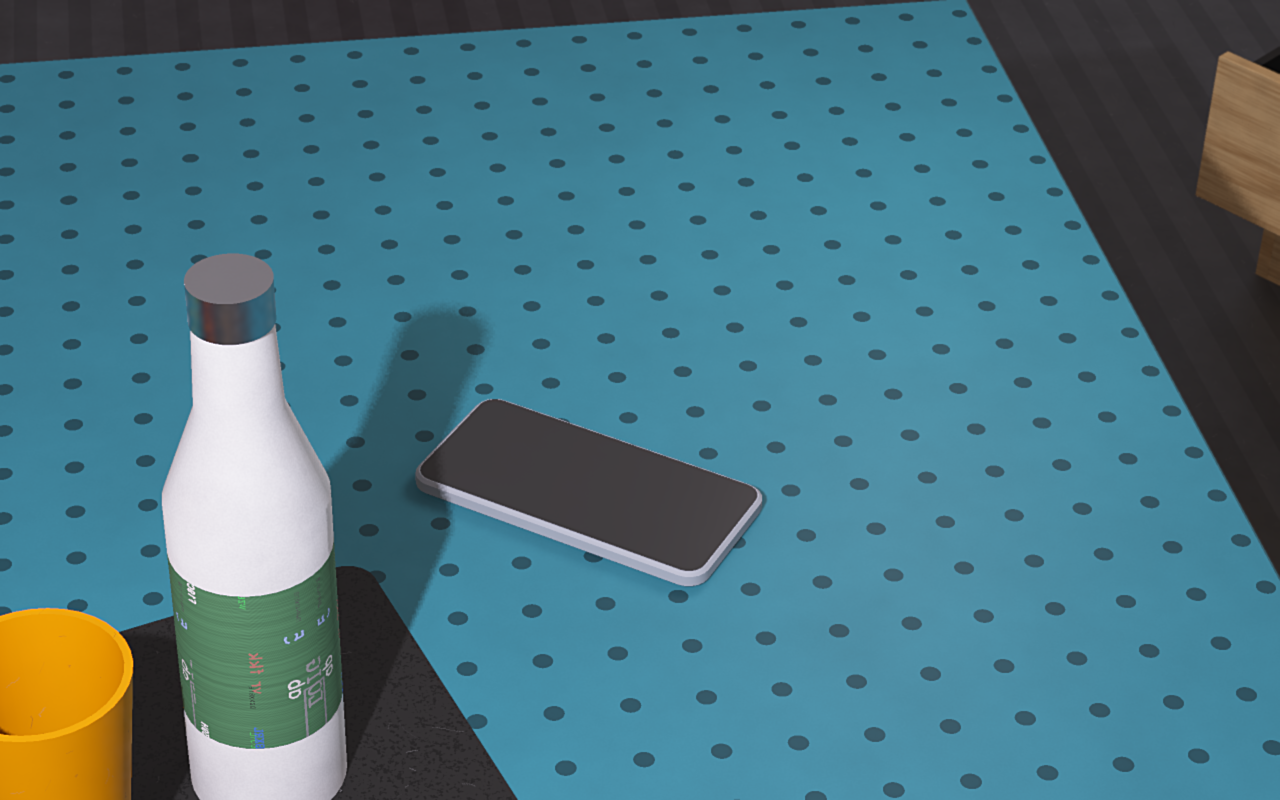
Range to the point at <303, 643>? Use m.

1.01 m

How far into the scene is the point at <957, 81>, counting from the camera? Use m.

1.50 m

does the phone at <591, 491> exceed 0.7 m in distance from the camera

Yes

